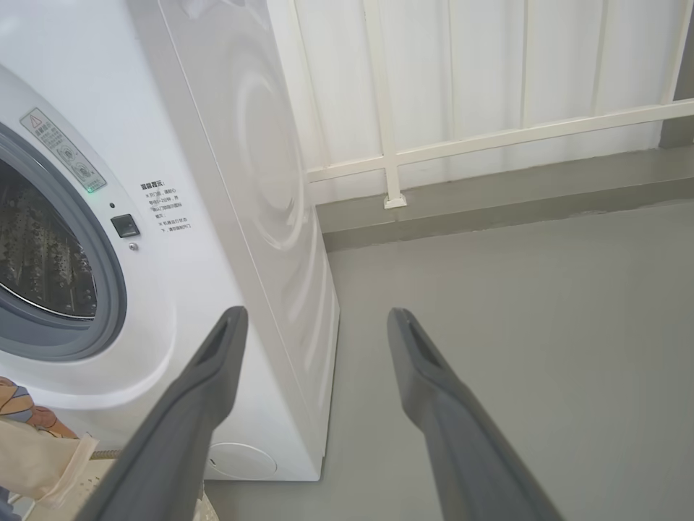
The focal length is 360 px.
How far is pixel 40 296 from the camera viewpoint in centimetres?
46.2

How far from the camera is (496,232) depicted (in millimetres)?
1042

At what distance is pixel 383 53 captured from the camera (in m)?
0.93

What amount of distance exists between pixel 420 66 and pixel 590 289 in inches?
27.51

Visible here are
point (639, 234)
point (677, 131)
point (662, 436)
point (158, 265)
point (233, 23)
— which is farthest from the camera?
point (677, 131)

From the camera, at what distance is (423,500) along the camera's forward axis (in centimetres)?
46.9

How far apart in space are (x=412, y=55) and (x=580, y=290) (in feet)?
2.36

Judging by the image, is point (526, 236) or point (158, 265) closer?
point (158, 265)

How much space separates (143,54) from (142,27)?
2.0 centimetres

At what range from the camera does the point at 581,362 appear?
2.015 feet

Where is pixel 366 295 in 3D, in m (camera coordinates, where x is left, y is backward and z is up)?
(-0.044, -0.887, -0.087)

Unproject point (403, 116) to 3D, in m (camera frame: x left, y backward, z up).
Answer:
(-0.161, -1.054, 0.424)

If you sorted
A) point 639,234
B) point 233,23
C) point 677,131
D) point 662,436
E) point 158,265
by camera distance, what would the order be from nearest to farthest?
point 158,265 < point 233,23 < point 662,436 < point 639,234 < point 677,131

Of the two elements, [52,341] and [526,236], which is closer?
[52,341]

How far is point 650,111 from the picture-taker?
3.355 feet

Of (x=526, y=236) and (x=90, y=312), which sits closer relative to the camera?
(x=90, y=312)

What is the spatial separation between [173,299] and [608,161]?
4.220 feet

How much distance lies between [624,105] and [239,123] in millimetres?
1140

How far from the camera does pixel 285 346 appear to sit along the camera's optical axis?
1.406 ft

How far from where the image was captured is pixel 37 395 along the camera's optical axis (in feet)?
1.43

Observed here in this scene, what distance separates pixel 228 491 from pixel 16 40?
58.9cm

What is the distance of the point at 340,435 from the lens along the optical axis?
569mm

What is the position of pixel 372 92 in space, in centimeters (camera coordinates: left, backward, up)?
(-6.8, -101.0, 47.8)
